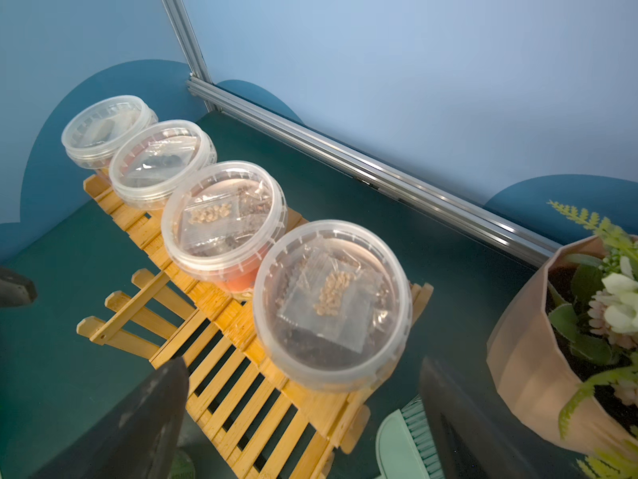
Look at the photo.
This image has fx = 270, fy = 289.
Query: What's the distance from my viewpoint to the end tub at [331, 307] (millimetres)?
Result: 122 mm.
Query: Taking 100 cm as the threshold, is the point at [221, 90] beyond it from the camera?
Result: No.
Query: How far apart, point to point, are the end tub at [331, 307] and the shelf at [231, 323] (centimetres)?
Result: 9.1 cm.
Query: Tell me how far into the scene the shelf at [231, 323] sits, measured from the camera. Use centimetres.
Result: 18.0 cm.
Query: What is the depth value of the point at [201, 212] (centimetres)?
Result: 14.6 cm.
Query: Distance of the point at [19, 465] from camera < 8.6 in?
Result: No.
